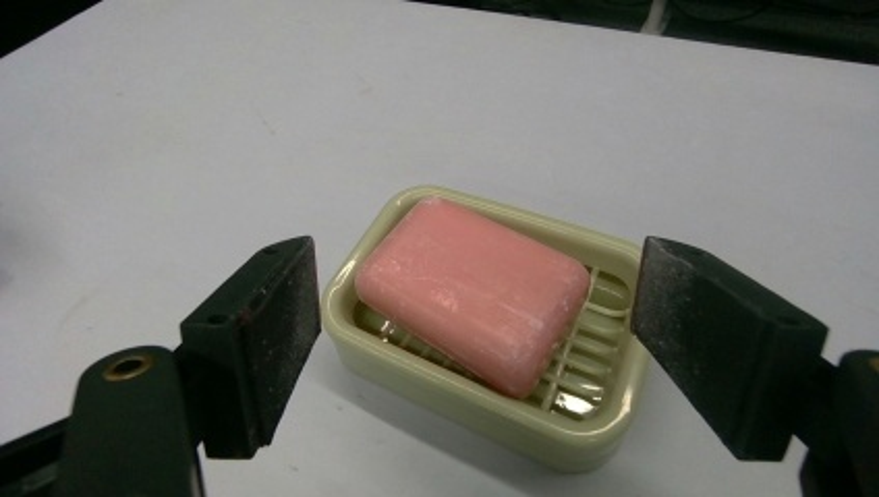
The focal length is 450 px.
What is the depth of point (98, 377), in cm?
6.1
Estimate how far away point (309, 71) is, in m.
0.344
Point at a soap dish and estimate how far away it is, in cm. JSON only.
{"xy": [562, 425], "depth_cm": 14.2}
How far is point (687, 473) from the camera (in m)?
0.158
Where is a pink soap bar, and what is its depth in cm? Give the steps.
Location: (484, 290)
Opposite edges: (386, 236), (561, 339)
Apparent size = √((561 - 386)² + (339 - 236)²) = 203 px
Physical size ≈ 7.6 cm
Distance from the camera = focal length × physical size / apparent size = 450 × 7.6 / 203 = 16.8 cm
